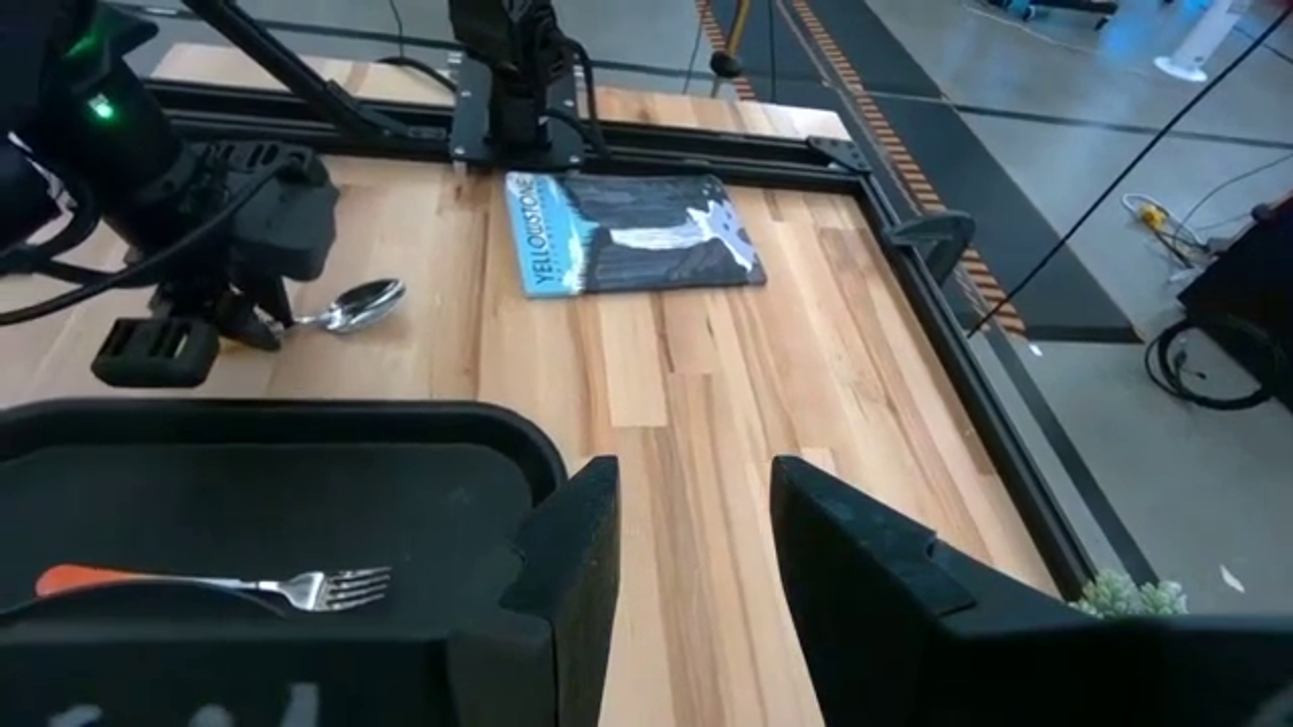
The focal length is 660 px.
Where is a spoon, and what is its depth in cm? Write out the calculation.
Position in the image: (366, 303)
Opposite edges: (317, 328), (404, 285)
Span in pixels = √((404 - 317)² + (328 - 285)²) = 97 px
Actual span ≈ 6.8 cm
Distance = focal length · actual span / span in pixels = 660 · 6.8 / 97 = 46.3 cm
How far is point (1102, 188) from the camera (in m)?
2.713
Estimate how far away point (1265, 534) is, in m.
1.616
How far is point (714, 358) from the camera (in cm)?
52.5
